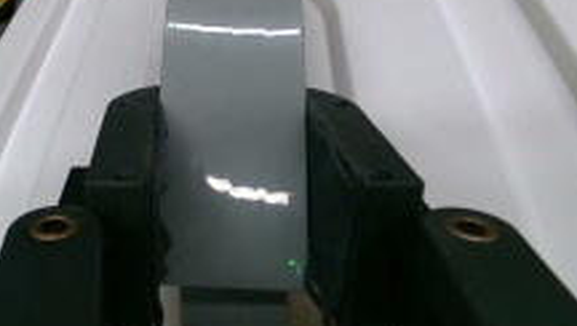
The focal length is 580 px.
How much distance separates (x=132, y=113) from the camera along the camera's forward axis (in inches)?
3.75

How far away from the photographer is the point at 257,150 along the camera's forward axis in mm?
101

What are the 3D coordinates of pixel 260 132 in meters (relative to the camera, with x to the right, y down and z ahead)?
(-0.005, -0.005, 0.102)

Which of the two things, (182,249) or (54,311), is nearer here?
(54,311)

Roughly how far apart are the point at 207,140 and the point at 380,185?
1.37 inches

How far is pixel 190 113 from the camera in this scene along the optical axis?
10.3 centimetres

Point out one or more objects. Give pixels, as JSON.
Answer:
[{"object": "lid", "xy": [479, 57]}]

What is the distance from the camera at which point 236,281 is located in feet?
0.320

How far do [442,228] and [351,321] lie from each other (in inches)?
0.77

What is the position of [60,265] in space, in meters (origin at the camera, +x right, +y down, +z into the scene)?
(-0.025, 0.012, 0.062)

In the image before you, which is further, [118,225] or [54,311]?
[118,225]

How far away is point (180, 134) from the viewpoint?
102 millimetres

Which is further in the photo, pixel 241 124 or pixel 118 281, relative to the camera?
pixel 241 124

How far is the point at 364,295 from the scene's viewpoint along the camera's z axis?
8.5cm

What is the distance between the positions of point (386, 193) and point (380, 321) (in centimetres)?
1.9

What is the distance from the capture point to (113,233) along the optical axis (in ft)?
0.252

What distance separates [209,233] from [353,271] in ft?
0.087

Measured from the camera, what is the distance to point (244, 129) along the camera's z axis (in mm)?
102
